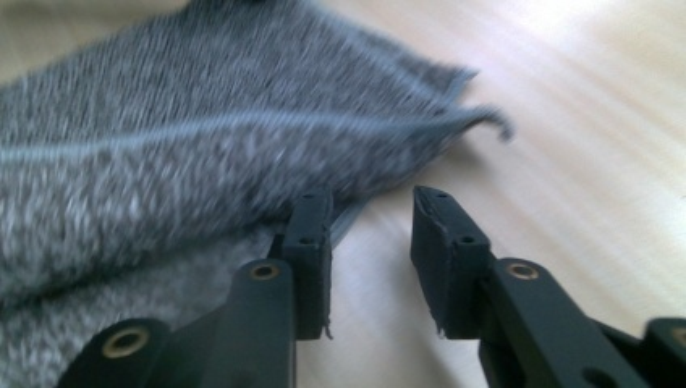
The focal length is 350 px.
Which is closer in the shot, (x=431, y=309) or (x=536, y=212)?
(x=431, y=309)

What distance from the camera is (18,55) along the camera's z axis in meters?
0.16

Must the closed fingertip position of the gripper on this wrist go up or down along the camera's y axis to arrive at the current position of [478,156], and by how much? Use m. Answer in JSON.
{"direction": "up", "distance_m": 0.021}

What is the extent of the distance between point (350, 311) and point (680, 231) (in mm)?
115

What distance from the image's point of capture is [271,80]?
14.5 centimetres

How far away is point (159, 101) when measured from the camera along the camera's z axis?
0.432ft

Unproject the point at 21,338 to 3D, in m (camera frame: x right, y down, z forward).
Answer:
(-0.076, 0.034, 0.083)

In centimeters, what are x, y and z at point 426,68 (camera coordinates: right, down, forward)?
(3.6, -5.3, 15.0)

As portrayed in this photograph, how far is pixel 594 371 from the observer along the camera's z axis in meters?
0.04

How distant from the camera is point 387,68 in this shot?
14.8 centimetres

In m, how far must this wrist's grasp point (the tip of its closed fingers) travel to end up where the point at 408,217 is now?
0.02

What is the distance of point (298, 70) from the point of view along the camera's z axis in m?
0.15

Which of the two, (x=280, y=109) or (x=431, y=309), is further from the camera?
(x=280, y=109)

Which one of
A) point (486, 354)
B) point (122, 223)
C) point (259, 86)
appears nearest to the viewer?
point (486, 354)

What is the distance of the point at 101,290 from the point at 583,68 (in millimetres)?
203

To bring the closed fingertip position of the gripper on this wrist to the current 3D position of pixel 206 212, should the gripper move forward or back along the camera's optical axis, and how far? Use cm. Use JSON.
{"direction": "back", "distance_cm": 1.8}

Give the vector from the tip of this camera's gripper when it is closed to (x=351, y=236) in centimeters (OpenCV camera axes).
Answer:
(-0.6, 0.8, 0.5)

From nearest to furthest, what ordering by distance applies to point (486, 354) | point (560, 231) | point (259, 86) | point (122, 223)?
1. point (486, 354)
2. point (122, 223)
3. point (560, 231)
4. point (259, 86)

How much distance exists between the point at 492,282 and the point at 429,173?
5.6cm

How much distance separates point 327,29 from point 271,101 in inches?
2.17

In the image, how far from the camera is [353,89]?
14.0 centimetres

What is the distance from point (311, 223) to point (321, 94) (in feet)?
0.25

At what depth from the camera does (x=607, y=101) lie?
14.9 cm

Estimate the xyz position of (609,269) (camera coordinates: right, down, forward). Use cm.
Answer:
(8.6, 2.4, 11.2)

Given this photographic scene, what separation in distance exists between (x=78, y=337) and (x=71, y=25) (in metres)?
0.17

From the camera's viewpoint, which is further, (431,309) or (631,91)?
(631,91)

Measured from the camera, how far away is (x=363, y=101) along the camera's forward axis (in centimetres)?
13.5
